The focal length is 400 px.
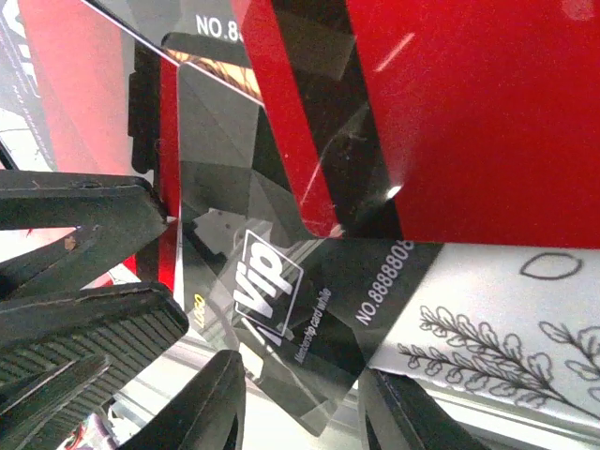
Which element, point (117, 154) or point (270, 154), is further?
point (117, 154)

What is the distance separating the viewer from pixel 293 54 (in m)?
0.055

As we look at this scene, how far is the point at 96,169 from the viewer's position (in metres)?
0.115

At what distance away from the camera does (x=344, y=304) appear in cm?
7.4

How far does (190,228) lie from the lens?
0.096 metres

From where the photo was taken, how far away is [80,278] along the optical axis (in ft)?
0.346

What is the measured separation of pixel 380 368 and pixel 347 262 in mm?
25

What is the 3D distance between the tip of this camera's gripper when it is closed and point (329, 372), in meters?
0.008

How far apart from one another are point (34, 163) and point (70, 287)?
0.234 ft

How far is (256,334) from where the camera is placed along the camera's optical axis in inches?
3.96

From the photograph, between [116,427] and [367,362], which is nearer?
[367,362]

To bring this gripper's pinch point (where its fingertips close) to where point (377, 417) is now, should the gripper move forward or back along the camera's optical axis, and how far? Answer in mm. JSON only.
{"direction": "back", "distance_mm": 19}

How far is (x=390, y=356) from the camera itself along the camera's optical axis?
74 mm

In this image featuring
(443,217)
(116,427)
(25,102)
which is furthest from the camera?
(116,427)

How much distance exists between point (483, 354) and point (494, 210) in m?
0.025

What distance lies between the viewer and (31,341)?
62mm

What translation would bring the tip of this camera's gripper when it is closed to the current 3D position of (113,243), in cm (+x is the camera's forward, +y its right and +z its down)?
(0.5, -4.8, -3.0)

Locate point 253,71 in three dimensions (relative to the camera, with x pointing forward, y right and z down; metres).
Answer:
(0.061, -0.007, -0.023)

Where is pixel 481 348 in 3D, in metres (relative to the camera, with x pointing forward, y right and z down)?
(0.060, 0.027, 0.019)

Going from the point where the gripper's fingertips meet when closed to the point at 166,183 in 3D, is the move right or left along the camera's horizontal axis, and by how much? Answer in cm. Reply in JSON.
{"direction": "left", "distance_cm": 3.3}

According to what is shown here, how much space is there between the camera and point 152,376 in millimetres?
196

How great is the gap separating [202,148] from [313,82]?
32 millimetres

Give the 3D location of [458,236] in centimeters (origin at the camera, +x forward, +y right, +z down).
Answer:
(5.3, 2.1, 0.2)

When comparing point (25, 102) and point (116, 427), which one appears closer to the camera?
point (25, 102)

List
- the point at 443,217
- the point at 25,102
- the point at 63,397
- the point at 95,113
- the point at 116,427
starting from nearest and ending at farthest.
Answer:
1. the point at 443,217
2. the point at 63,397
3. the point at 95,113
4. the point at 25,102
5. the point at 116,427

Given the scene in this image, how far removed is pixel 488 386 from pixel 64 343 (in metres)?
0.069

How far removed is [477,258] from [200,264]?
0.227ft
